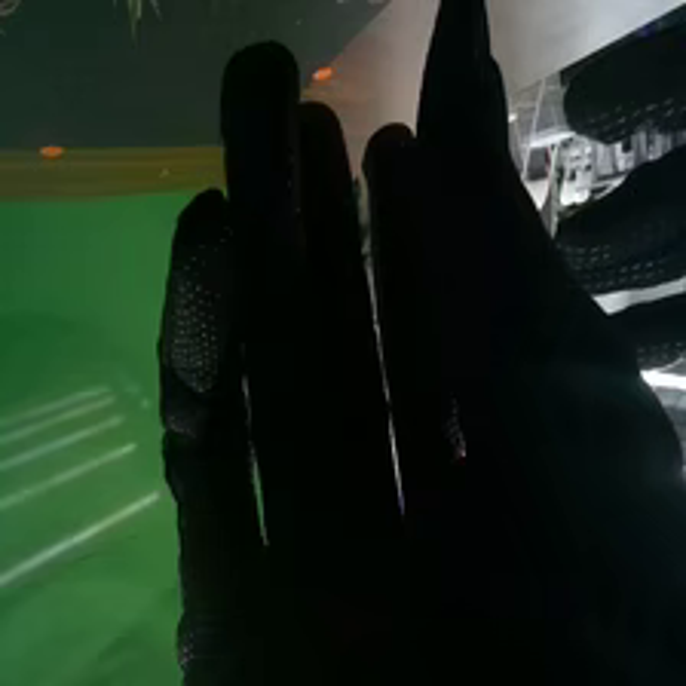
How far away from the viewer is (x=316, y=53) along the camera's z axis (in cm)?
22.3
